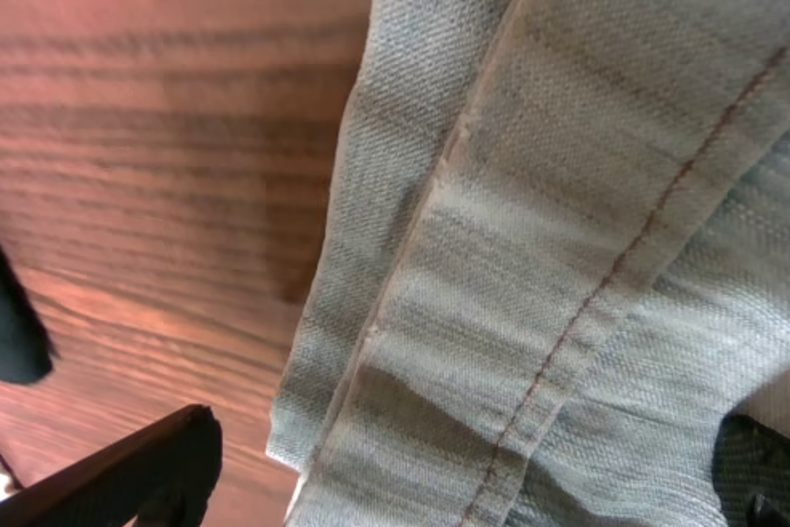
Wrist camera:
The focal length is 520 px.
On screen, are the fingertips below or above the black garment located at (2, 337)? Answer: below
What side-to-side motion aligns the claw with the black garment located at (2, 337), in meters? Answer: 0.124 meters left
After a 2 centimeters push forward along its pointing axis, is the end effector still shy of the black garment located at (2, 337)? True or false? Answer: true
